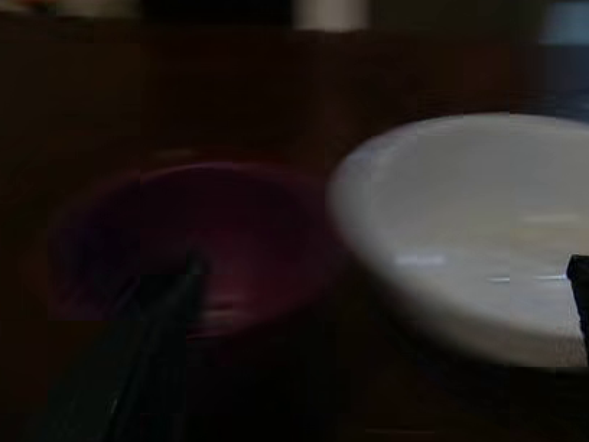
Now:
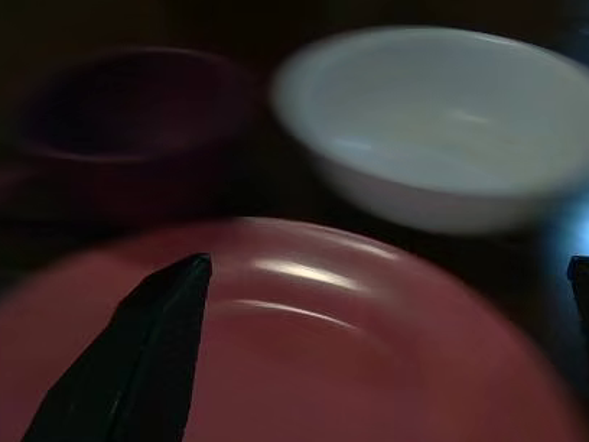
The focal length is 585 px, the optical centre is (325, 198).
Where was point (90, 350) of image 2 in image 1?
on the gripper
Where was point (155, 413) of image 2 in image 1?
on the gripper
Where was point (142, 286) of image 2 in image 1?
on the gripper
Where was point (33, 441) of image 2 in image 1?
on the gripper
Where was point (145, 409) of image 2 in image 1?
on the gripper
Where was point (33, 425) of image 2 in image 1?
on the gripper
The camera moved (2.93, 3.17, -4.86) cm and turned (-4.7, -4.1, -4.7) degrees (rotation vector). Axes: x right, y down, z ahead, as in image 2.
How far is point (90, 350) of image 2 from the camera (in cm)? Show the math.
Match in image 1: it moves with the camera, so can't triangulate
Estimated depth ≈ 7.8 cm
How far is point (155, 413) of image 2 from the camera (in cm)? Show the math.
Match in image 1: it moves with the camera, so can't triangulate
Estimated depth ≈ 7.6 cm
